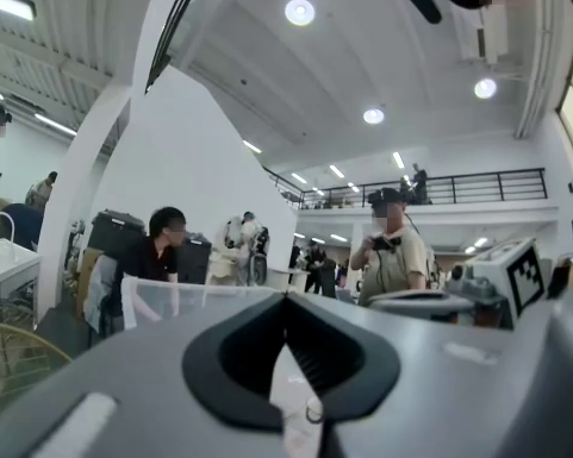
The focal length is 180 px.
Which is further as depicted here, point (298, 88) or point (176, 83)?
point (298, 88)

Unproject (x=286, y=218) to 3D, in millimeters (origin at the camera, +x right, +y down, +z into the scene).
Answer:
(1, -263, 4421)

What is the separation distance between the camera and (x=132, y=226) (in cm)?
151.8

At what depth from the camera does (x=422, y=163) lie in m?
5.544

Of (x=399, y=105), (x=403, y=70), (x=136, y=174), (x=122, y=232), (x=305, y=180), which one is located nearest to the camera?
(x=122, y=232)

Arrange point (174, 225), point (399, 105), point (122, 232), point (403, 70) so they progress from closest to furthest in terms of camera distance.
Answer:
point (174, 225)
point (122, 232)
point (403, 70)
point (399, 105)

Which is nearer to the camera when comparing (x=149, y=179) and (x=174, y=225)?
(x=174, y=225)

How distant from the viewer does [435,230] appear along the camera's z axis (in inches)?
170.95

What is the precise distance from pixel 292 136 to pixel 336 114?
2004 mm

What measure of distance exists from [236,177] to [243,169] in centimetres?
26.0

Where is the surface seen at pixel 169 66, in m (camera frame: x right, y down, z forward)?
(-2.000, -2.722, 1.962)

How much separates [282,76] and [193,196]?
444.5cm

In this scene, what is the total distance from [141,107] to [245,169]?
7.049ft

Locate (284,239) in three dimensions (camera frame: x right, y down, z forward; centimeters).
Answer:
(-5.7, 26.2, 437.3)

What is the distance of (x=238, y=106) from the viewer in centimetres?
537.2

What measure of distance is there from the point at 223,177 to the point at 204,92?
1676 millimetres

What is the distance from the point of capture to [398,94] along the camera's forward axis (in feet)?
12.491

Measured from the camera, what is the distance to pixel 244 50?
11.235ft

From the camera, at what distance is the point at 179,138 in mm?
2356

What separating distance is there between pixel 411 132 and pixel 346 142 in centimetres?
234.2

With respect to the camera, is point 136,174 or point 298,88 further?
point 298,88

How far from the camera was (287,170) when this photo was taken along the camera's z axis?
24.517 feet

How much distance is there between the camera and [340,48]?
10.113ft
